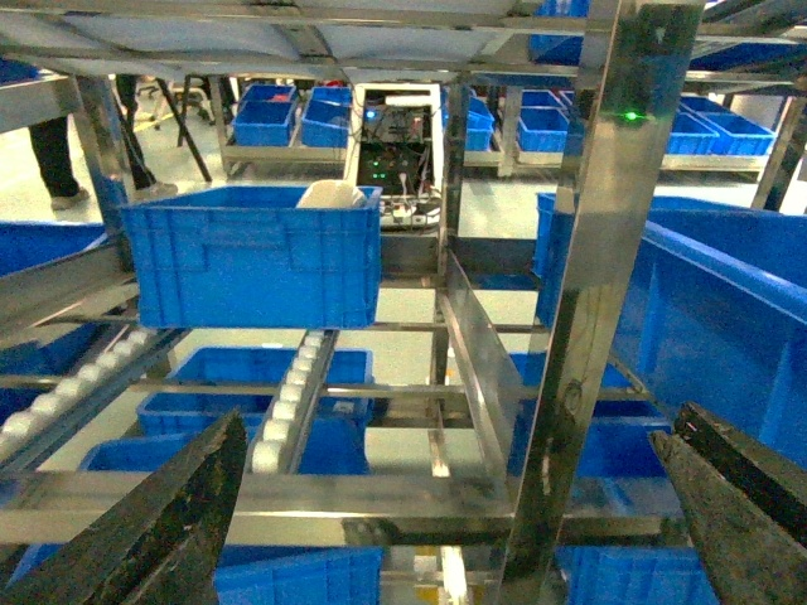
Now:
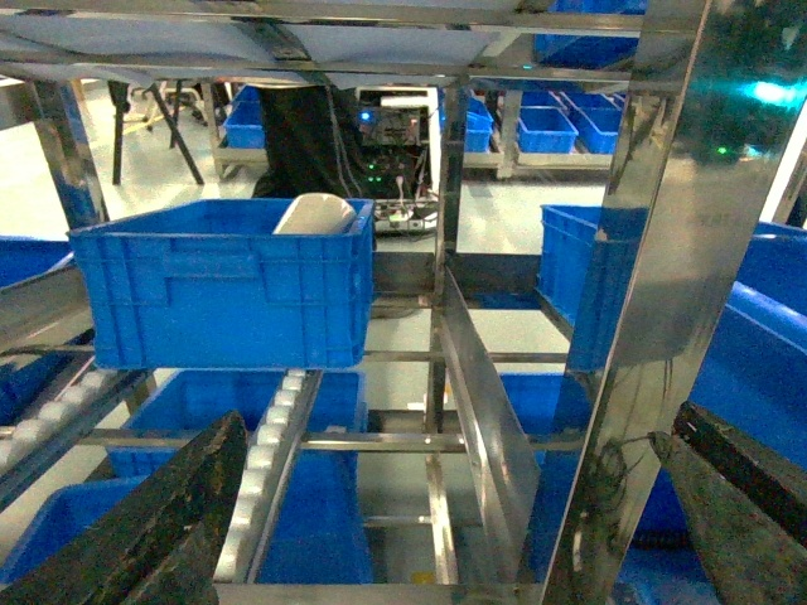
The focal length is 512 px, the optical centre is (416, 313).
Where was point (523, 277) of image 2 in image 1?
[520, 260]
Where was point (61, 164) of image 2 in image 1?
[96, 154]
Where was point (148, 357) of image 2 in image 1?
[186, 317]
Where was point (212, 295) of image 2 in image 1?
[243, 262]
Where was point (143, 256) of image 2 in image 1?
[185, 226]
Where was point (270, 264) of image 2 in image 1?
[295, 234]
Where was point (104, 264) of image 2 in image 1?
[149, 233]
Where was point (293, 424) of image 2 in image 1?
[315, 372]
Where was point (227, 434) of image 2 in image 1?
on the gripper
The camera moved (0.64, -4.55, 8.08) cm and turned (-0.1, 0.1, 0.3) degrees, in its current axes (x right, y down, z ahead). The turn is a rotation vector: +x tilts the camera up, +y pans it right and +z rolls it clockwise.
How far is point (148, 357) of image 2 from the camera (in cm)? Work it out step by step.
In image 1: (186, 317)
Lens distortion: small
With the camera's turn undone = (186, 317) rotated by (0.1, -0.1, -0.3) degrees = (185, 317)
Disparity in y = 317 − 357 = -40 px
Pixels from centre = 317 − 313 = 4 px
Depth = (focal length × move down − pixels from centre × move ahead) ÷ disparity = (512 × (-4.55) − 4 × 8.08) ÷ (-40) = (-2329.6 − 32.32) ÷ (-40) = -2361.92 ÷ (-40) = 59.0 cm
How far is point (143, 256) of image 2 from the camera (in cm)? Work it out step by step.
In image 1: (185, 226)
Lens distortion: small
With the camera's turn undone = (185, 226) rotated by (0.1, -0.1, -0.3) degrees = (183, 226)
Disparity in x = 183 − 143 = 40 px
Pixels from centre = 183 − 416 = -233 px
Depth = (focal length × move right − pixels from centre × move ahead) ÷ disparity = (512 × 0.64 − (-233) × 8.08) ÷ 40 = (327.68 − (-1882.64)) ÷ 40 = 2210.32 ÷ 40 = 55.3 cm
